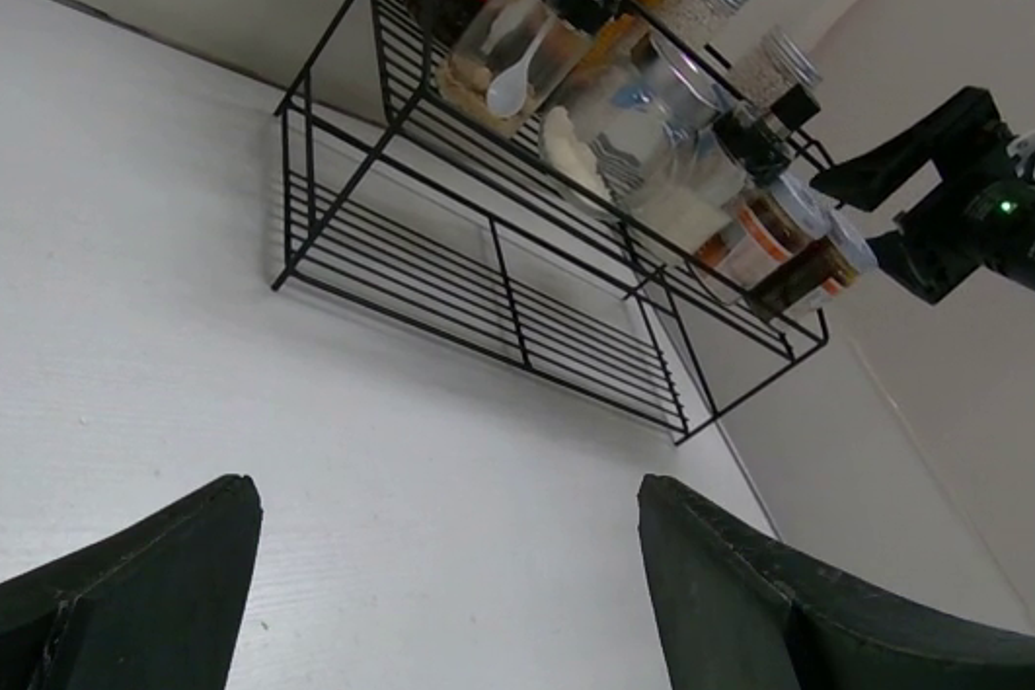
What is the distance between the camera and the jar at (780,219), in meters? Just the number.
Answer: 0.544
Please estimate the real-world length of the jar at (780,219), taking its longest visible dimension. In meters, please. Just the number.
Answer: 0.086
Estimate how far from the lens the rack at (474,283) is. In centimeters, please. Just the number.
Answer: 65.4
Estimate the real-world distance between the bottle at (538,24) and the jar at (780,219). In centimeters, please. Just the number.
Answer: 22.9
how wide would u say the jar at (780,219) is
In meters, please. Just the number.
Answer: 0.056
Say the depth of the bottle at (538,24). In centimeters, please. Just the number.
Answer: 43.3
